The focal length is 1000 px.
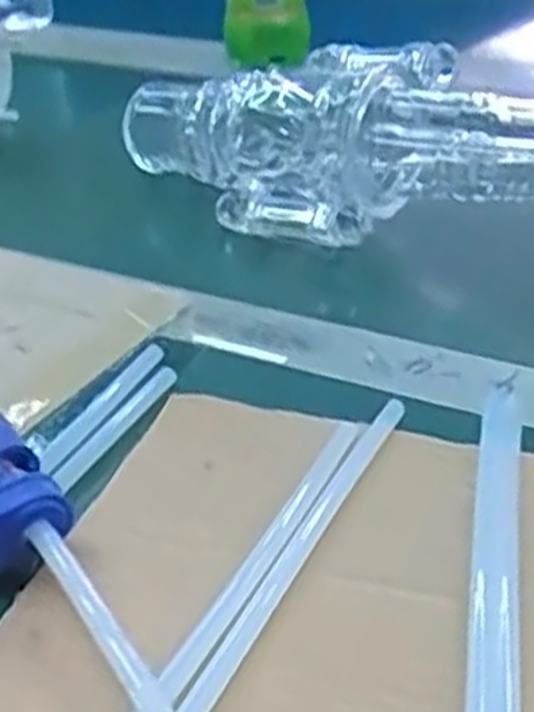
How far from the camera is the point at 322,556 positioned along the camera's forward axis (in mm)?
310

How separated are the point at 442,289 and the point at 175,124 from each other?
7.29 inches

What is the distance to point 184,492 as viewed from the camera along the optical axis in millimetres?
345

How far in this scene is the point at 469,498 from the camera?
0.321 meters

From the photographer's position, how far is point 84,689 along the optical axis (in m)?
0.273

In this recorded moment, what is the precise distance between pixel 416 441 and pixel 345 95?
0.240 m

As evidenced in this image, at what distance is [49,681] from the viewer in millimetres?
277

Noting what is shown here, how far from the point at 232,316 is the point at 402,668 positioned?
0.221m

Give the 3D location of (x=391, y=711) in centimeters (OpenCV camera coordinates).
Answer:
(3.3, 9.3, 25.8)

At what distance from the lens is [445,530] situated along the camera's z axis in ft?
1.014

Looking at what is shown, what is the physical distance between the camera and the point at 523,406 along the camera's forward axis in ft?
1.217

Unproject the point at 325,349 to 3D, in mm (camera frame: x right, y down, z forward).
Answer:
(26, -2, 429)

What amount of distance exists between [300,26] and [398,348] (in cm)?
43.6

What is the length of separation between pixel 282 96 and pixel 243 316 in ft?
0.568

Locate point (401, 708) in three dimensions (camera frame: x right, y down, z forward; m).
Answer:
(0.035, 0.092, 0.258)

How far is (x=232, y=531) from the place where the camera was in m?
0.334

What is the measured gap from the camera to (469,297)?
0.572m
